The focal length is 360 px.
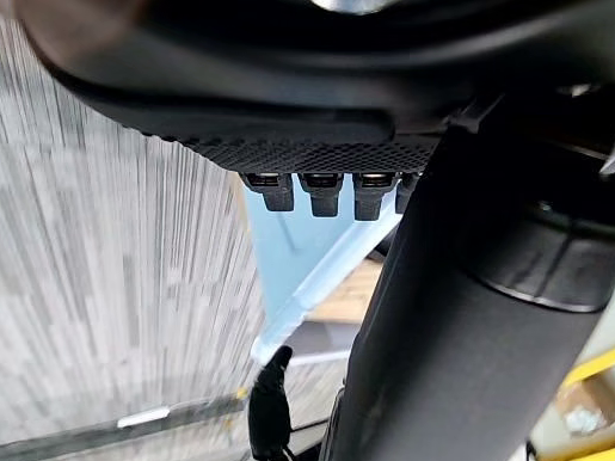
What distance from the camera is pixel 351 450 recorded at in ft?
0.25

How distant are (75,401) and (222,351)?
1.793ft

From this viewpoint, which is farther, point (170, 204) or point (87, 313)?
point (87, 313)

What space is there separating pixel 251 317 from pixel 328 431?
4.126 feet

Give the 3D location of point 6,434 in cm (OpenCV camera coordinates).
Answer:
(-113.3, 77.4, 146.5)

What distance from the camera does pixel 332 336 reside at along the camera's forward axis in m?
0.57

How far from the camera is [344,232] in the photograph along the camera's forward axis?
0.32 metres

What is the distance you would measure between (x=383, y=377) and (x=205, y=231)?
2.980ft

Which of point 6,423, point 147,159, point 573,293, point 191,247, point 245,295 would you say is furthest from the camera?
point 6,423

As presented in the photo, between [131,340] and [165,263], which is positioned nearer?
[165,263]

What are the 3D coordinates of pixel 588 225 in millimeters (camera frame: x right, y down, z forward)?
(35, -1, 41)

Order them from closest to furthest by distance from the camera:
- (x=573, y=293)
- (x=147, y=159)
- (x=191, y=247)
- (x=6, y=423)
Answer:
(x=573, y=293) → (x=147, y=159) → (x=191, y=247) → (x=6, y=423)

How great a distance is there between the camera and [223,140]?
2.72 inches

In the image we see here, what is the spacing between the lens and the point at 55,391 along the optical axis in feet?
4.34

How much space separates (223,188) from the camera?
2.774 feet

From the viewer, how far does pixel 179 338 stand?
4.227 ft

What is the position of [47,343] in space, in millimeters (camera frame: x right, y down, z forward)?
(-729, 321, 1102)

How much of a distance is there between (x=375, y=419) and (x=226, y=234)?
92.0 cm

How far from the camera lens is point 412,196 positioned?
5.9 cm

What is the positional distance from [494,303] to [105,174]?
82.6cm

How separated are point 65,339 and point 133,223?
0.52 metres

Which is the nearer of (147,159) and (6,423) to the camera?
(147,159)

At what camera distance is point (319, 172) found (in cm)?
9.9
